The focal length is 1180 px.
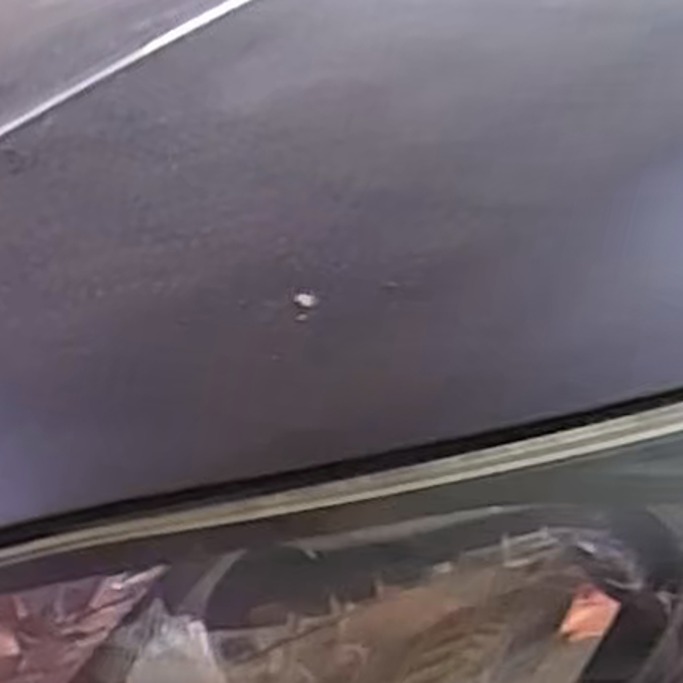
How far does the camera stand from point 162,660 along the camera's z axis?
1.440ft

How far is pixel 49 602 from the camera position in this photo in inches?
15.70

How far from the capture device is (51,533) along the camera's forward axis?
395 mm

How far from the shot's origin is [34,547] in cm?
39.6

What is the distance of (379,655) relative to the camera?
0.449 m

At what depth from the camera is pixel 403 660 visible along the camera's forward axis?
0.451m

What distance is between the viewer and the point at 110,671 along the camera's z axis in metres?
0.435
